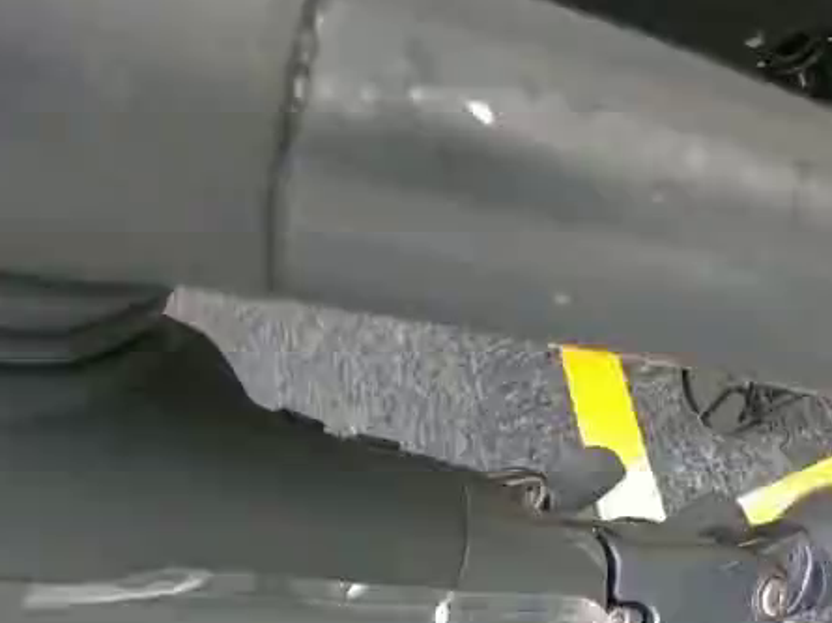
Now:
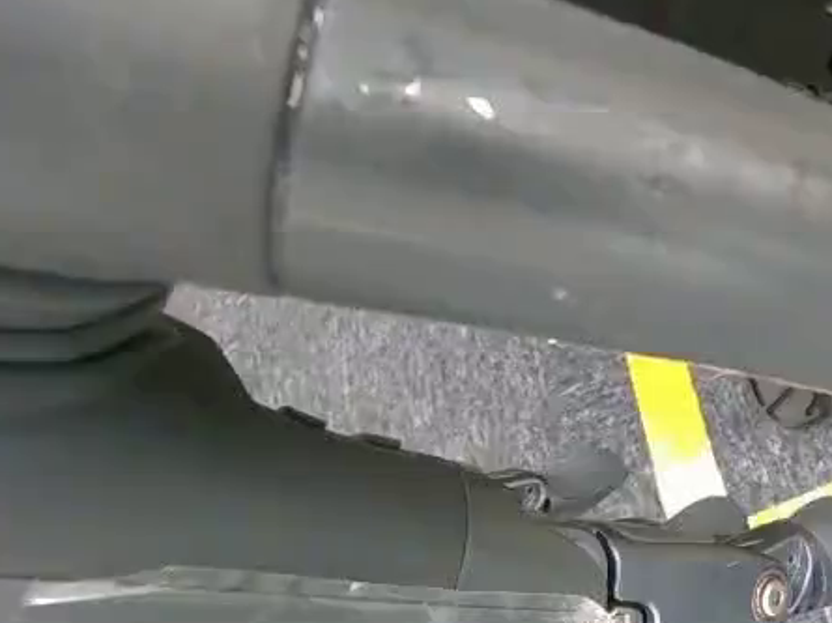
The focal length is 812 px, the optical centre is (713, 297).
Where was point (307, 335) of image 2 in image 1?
[238, 344]
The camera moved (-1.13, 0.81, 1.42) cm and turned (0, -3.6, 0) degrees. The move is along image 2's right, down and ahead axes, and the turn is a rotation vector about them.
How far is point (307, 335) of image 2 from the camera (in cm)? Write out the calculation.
Match in image 1: (238, 344)
Lens distortion: small
Without the rotation = (238, 344) rotated by (0, 3.6, 0) degrees = (304, 342)
Shift in y = 342 - 335 = 7 px, too small to triangulate
Depth ≈ 97.2 cm
